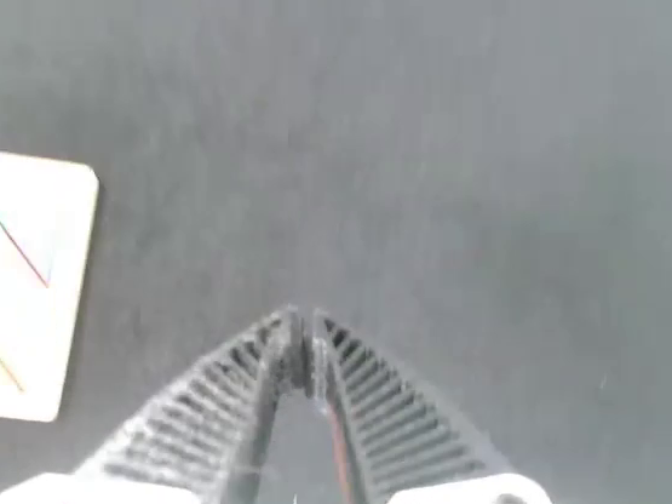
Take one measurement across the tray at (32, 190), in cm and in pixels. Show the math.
Actual size ≈ 12.9 cm
Edges: (1, 417), (30, 156)
Size in pixels = √((30 - 1)² + (417 - 156)²) = 263 px
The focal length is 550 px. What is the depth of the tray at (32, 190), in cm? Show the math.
Depth = focal length · actual size / size in pixels = 550 · 12.9 / 263 = 27.0 cm
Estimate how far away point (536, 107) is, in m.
0.322
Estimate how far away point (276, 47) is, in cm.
30.5
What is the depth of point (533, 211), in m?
0.315
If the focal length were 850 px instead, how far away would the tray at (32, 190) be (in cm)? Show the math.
Depth = focal length · actual size / size in pixels = 850 · 12.9 / 263 = 41.7 cm
